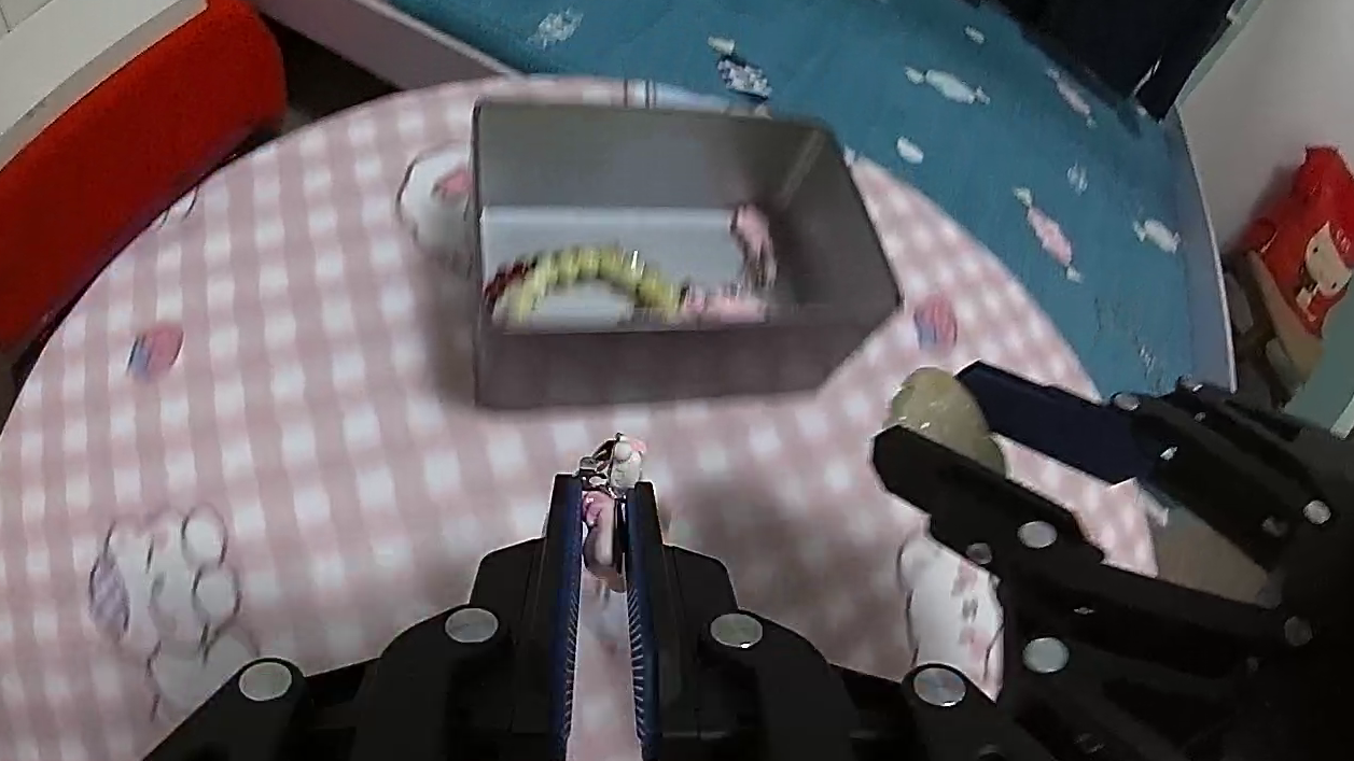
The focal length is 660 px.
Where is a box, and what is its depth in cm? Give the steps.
Pixel: (560, 173)
Opposite edges: (475, 255), (881, 251)
Span in pixels = √((881 − 475)² + (255 − 251)²) = 406 px
Real span ≈ 15.9 cm
Distance = focal length × real span ÷ span in pixels = 660 × 15.9 ÷ 406 = 25.8 cm
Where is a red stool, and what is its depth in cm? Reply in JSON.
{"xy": [159, 125], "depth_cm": 83.2}
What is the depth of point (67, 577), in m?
0.170
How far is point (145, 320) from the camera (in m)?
0.224
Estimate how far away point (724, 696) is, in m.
0.070
